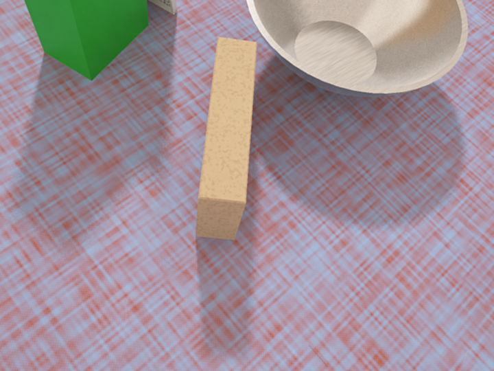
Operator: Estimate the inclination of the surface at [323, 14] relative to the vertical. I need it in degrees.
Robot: 44°
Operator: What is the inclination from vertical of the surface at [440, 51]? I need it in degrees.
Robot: 33°
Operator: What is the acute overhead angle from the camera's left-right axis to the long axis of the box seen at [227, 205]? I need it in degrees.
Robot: 86°
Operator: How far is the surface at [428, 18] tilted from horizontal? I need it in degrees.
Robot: 53°
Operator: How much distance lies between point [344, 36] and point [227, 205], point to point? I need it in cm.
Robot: 20 centimeters
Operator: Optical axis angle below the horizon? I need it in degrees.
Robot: 63°
